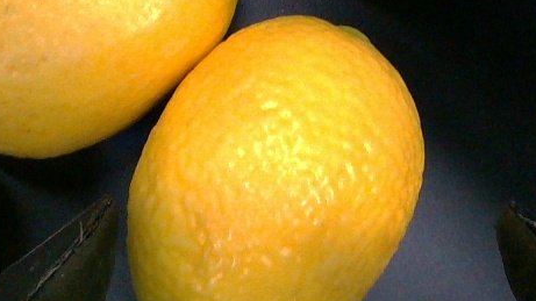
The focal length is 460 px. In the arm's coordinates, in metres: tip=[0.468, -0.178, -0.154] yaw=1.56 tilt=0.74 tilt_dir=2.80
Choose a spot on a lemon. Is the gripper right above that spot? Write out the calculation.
Lemon: at (276, 201)
Where the gripper would land: (305, 216)
Error right in the picture ≈ -0.012 m
Error up in the picture ≈ 0.004 m
Picture right, in the arm's axes = (cos(yaw), sin(yaw)) = (cos(1.56), sin(1.56)) = (0.011, 1.000)
Picture up, in the arm's axes = (-sin(yaw), cos(yaw)) = (-1.000, 0.011)
Move = error right · picture right + error up · picture up = -0.012 · (0.011, 1.000) + 0.004 · (-1.000, 0.011) = (-0.004, -0.012) m
Target = tip + move = (0.468, -0.178) + (-0.004, -0.012) = (0.464, -0.190) m
Distance to move = √((-0.004)² + (-0.012)²) = 0.013 m
Lined up (within 0.02 m)? 0.013 < 0.02, so yes
